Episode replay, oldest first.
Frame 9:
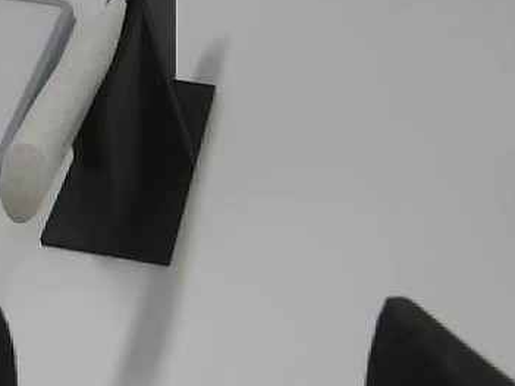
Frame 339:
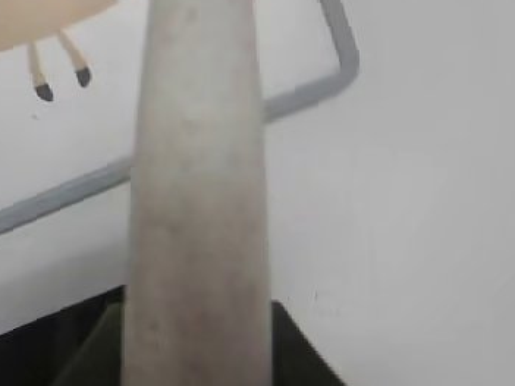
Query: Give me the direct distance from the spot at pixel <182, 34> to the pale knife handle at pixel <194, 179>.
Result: 19 millimetres
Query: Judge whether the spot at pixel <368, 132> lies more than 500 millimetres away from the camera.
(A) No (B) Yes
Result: A
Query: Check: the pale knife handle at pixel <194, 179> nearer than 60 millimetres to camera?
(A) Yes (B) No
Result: B
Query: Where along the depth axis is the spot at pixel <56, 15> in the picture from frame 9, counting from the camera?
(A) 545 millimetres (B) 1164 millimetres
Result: A
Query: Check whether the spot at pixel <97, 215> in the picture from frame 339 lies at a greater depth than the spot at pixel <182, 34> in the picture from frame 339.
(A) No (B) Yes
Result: B
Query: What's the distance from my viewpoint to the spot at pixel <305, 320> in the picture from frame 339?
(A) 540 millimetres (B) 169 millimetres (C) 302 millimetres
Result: C
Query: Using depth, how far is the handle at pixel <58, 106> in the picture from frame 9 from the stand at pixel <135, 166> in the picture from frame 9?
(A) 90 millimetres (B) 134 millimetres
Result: B
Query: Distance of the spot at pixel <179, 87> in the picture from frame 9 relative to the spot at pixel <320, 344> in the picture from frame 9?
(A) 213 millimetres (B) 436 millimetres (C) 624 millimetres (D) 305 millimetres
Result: A
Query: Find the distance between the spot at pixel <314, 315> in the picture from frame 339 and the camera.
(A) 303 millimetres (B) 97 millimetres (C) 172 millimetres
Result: A
